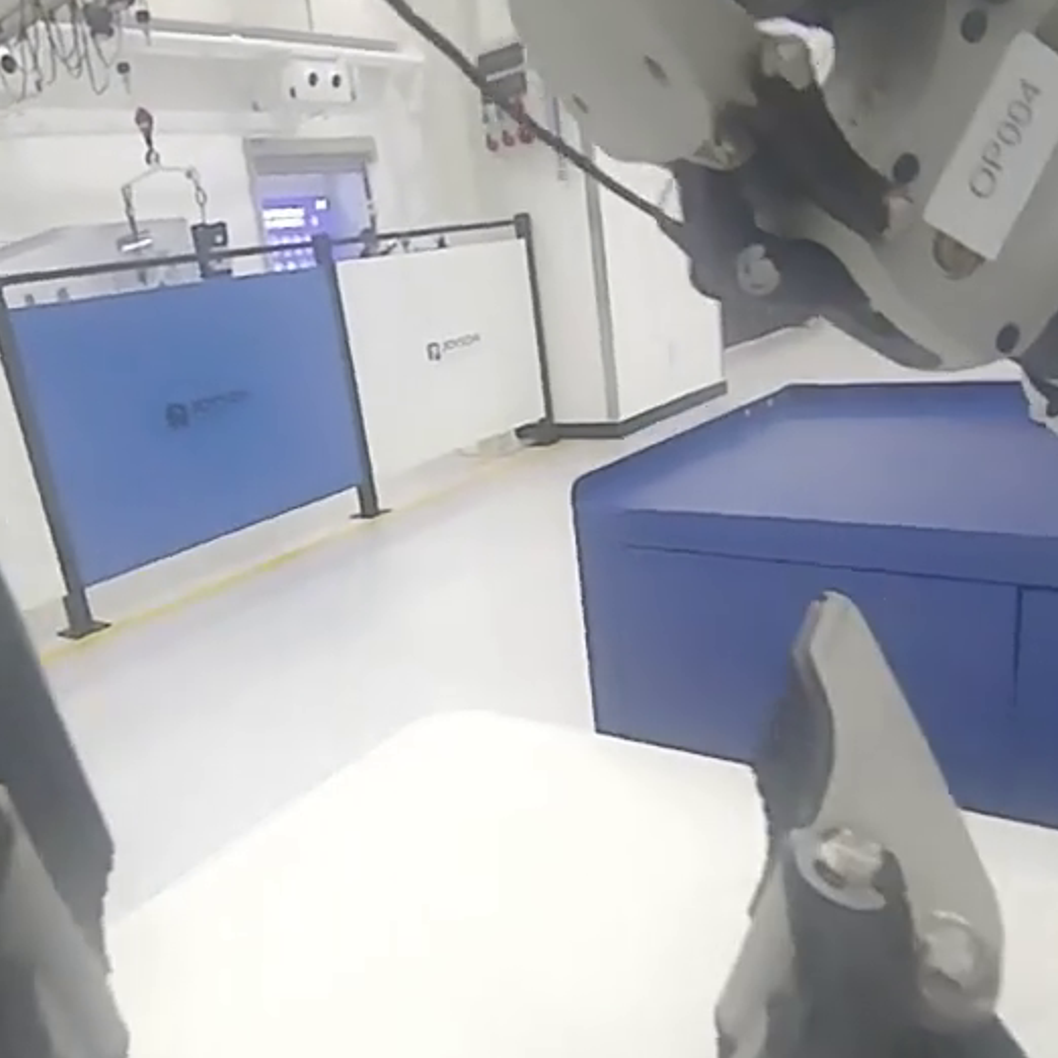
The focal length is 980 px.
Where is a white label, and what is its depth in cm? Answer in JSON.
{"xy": [1024, 112], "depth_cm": 17.0}
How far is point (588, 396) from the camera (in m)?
4.688
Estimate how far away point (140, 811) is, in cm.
209.0
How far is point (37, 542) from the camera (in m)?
3.127
